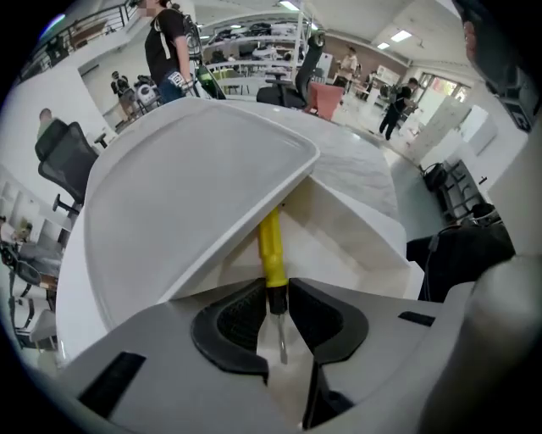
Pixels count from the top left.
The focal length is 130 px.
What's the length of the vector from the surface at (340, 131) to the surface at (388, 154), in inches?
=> 90.0 inches
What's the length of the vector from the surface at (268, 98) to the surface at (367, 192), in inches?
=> 53.6 inches
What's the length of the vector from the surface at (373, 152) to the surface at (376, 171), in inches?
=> 2.5 inches
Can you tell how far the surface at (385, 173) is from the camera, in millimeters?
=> 204 millimeters
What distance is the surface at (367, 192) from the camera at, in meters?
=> 0.196 meters
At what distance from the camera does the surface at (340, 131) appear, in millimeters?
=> 247 millimeters
